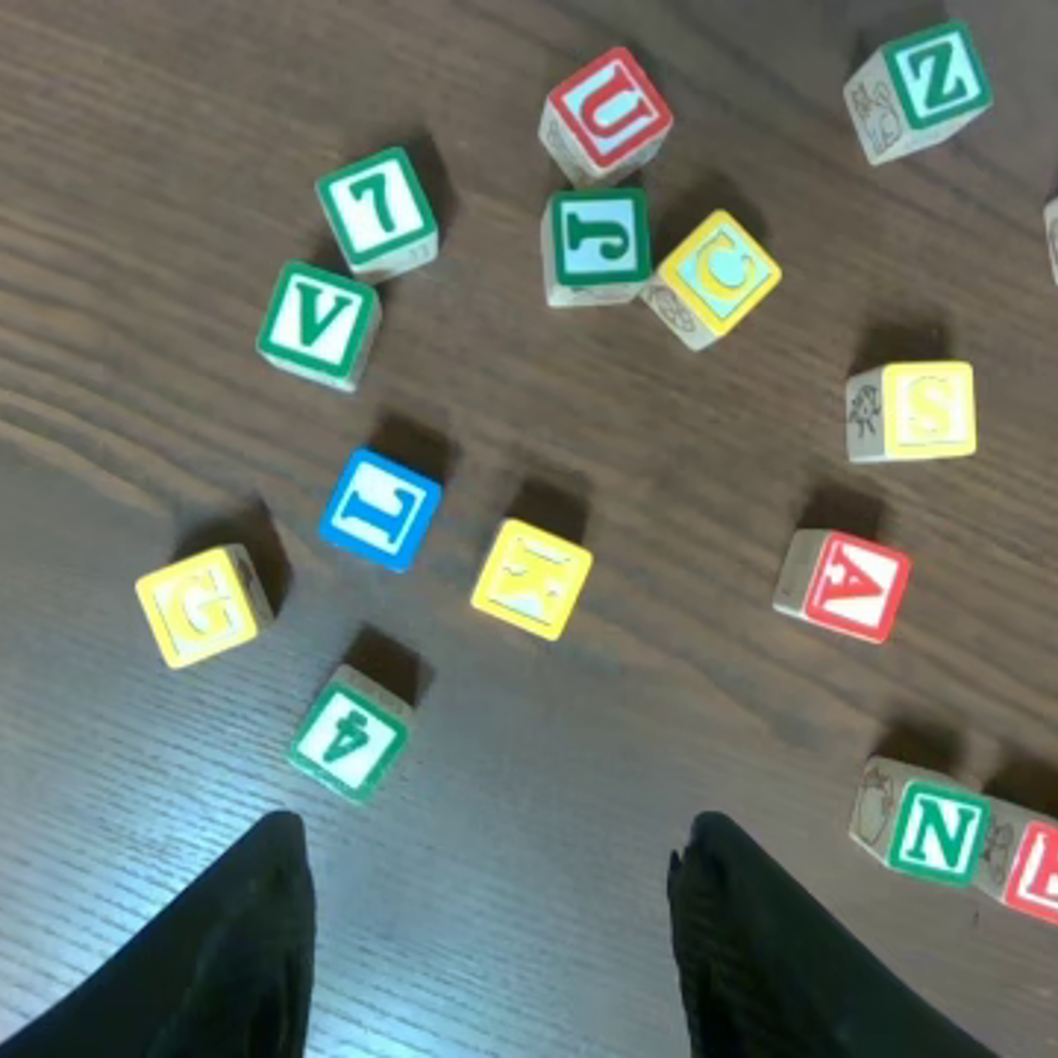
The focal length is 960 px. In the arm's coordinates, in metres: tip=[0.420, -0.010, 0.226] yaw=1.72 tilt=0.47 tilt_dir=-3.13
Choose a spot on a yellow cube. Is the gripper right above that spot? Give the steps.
Yellow cube: at (527, 589)
Spot straight below the gripper: (434, 634)
Error right in the picture: about 0.028 m
Error up in the picture: about 0.017 m
Picture right, in the arm's axes = (cos(yaw), sin(yaw)) = (cos(1.72), sin(1.72)) = (-0.149, 0.989)
Picture up, in the arm's axes = (-sin(yaw), cos(yaw)) = (-0.989, -0.149)
Move = error right * picture right + error up * picture up = 0.028 * (-0.149, 0.989) + 0.017 * (-0.989, -0.149) = (-0.021, 0.025) m
New position = tip + move = (0.420, -0.010) + (-0.021, 0.025) = (0.399, 0.015) m
Distance to move = sqrt((-0.021)^2 + 0.025^2) = 0.033 m
Lined up (within 0.02 m)? 0.033 >= 0.02, so no
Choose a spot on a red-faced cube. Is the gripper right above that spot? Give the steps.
Red-faced cube: at (606, 121)
Spot straight below the gripper: (434, 634)
Error right in the picture: about 0.051 m
Error up in the picture: about 0.163 m
Picture right, in the arm's axes = (cos(yaw), sin(yaw)) = (cos(1.72), sin(1.72)) = (-0.149, 0.989)
Picture up, in the arm's axes = (-sin(yaw), cos(yaw)) = (-0.989, -0.149)
Move = error right * picture right + error up * picture up = 0.051 * (-0.149, 0.989) + 0.163 * (-0.989, -0.149) = (-0.169, 0.026) m
New position = tip + move = (0.420, -0.010) + (-0.169, 0.026) = (0.251, 0.016) m
Distance to move = sqrt((-0.169)^2 + 0.026^2) = 0.171 m
Lined up (within 0.02 m)? 0.171 >= 0.02, so no
